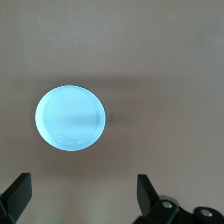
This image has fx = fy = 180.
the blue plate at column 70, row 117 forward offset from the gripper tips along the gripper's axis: 33.3cm.
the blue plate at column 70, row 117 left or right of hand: Left.
